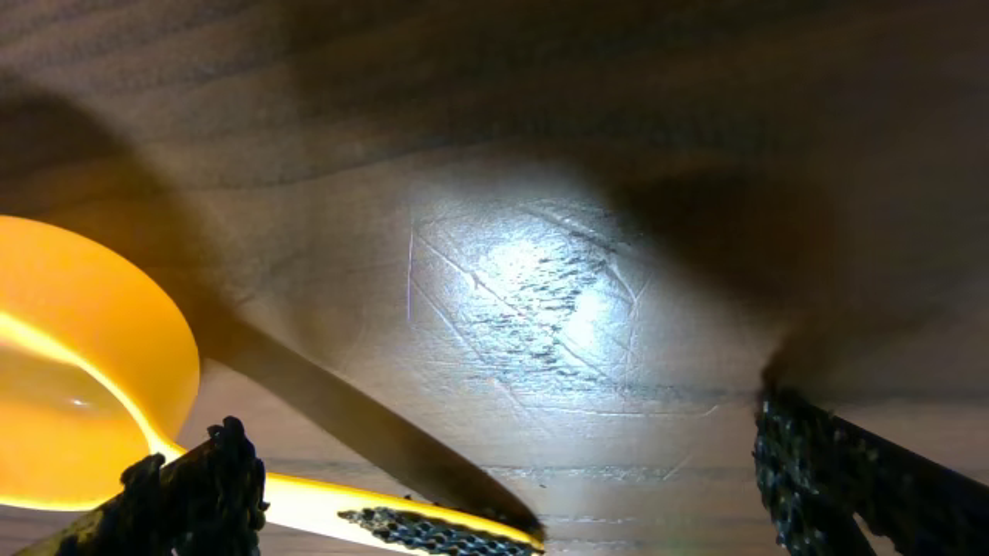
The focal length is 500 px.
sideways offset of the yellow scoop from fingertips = left: 68 mm
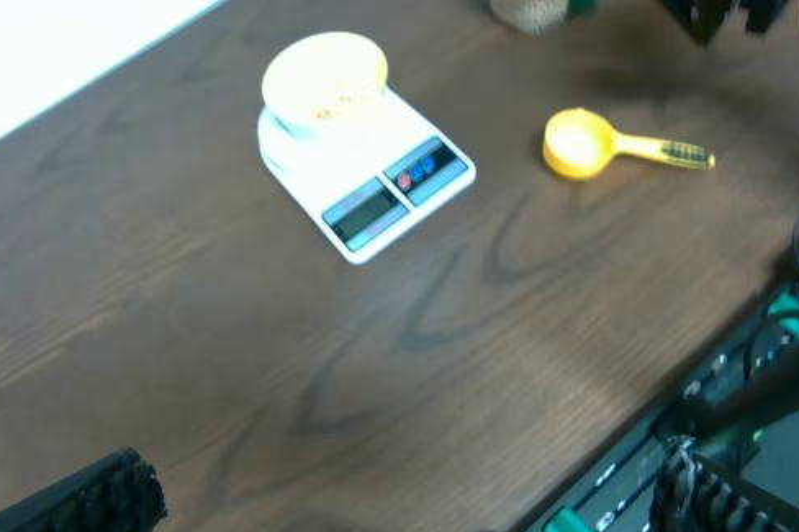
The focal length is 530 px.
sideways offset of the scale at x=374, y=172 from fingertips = left: 31 mm
